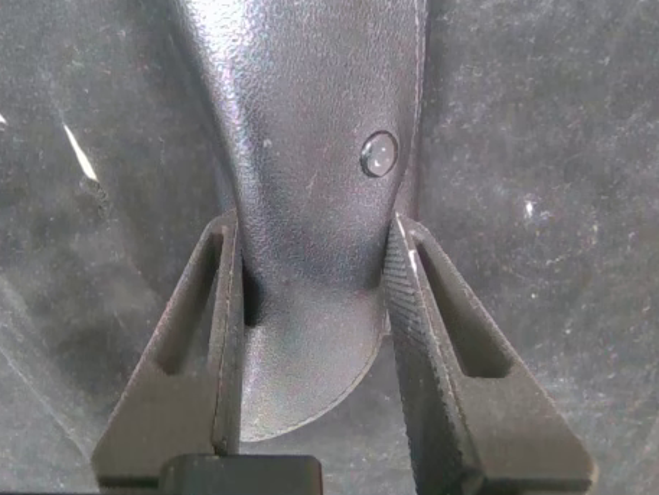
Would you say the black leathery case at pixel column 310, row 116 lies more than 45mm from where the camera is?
yes
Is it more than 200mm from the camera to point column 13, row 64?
no
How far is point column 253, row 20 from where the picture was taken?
88mm
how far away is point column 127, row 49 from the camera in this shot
109mm
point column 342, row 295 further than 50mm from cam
yes
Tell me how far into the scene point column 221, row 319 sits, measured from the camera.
86mm
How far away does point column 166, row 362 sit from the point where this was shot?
78mm
